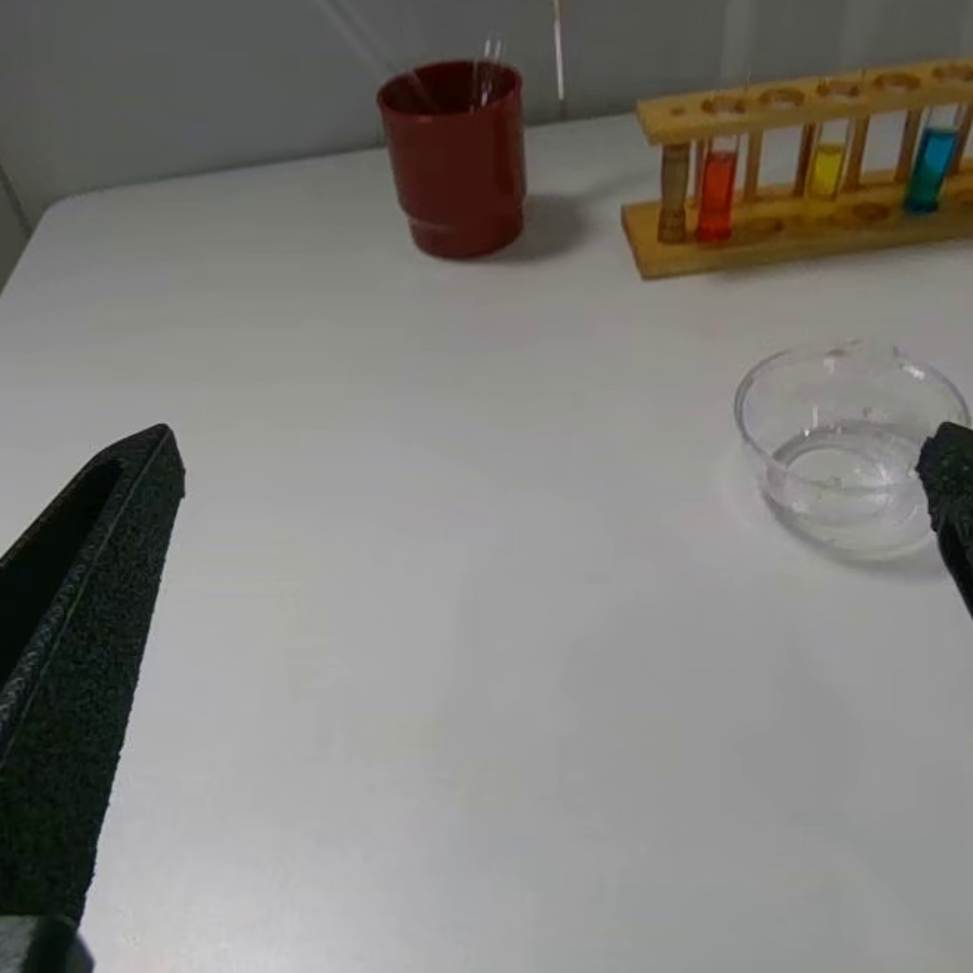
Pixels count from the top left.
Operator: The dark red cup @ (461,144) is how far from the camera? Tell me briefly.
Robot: Approximately 50.8 cm.
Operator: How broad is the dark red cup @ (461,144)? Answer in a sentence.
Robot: I'd put it at 7.3 cm.
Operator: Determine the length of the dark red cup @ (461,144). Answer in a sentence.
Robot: It measures roughly 11.3 cm.
